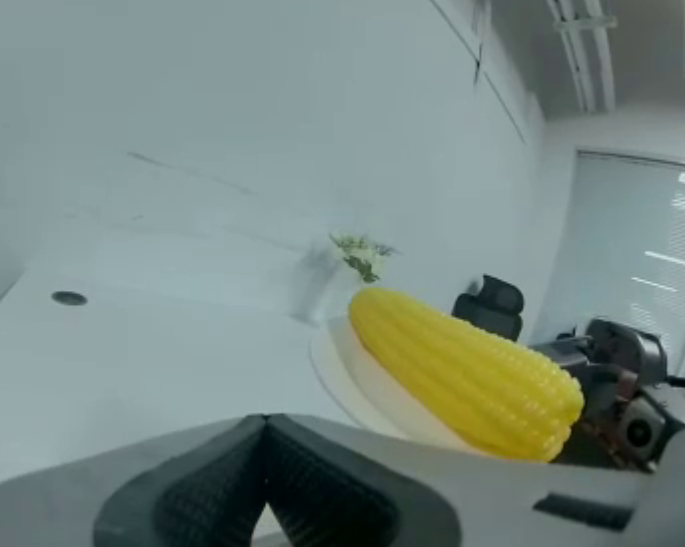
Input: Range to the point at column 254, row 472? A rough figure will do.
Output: 9 centimetres
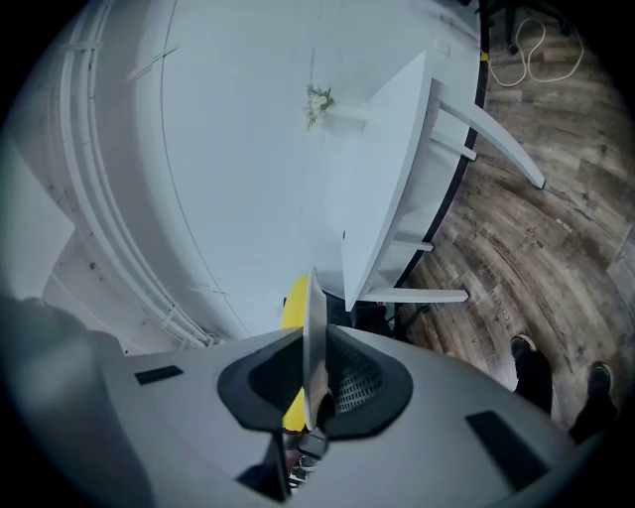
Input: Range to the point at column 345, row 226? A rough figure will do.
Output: 99 centimetres
